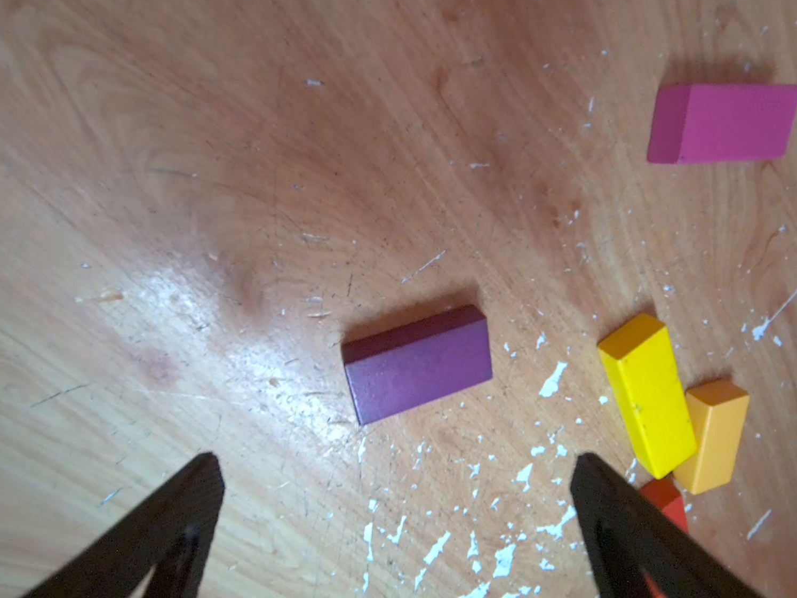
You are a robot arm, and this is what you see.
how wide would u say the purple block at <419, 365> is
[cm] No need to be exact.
It measures about 3cm.
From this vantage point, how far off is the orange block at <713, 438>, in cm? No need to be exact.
Close to 20cm.
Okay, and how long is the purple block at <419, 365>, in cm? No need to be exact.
It measures roughly 6cm.
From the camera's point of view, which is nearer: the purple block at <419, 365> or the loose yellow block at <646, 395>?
The purple block is closest.
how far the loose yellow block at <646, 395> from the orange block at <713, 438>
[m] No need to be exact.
The distance is about 0.07m.
